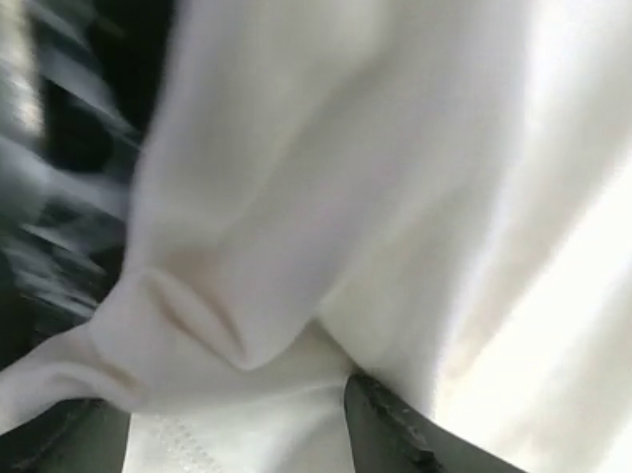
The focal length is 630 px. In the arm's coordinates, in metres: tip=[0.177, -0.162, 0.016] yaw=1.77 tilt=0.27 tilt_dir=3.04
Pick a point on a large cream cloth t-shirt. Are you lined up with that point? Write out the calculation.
Large cream cloth t-shirt: at (447, 163)
Where the gripper would land: (237, 390)
Offset right in the image ≈ 0.042 m
Offset up in the image ≈ 0.055 m
Image right, in the arm's axes = (cos(yaw), sin(yaw)) = (cos(1.77), sin(1.77)) = (-0.198, 0.980)
Image up, in the arm's axes = (-sin(yaw), cos(yaw)) = (-0.980, -0.198)
Move = offset right × image right + offset up × image up = 0.042 × (-0.198, 0.980) + 0.055 × (-0.980, -0.198) = (-0.062, 0.030) m
New position = tip + move = (0.177, -0.162) + (-0.062, 0.030) = (0.115, -0.132) m
Length of the move = √((-0.062)² + 0.030²) = 0.069 m
Lined up (within 0.02 m)? 0.069 ≥ 0.02, so no
